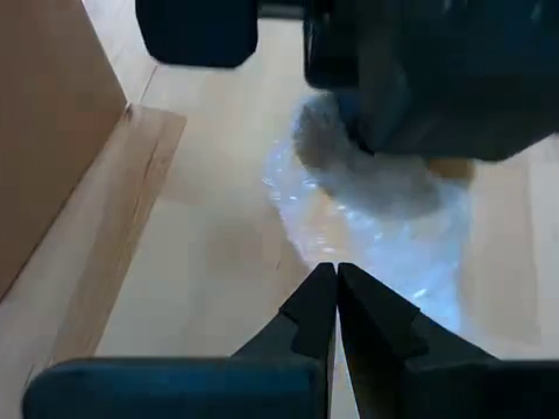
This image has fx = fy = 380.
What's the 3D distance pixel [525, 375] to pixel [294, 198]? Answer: 24.1 cm
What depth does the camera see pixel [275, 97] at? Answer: 31.0 cm
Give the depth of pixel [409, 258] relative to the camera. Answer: 25.7 cm
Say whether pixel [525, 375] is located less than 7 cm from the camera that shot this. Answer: yep
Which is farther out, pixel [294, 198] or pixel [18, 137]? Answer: pixel [294, 198]
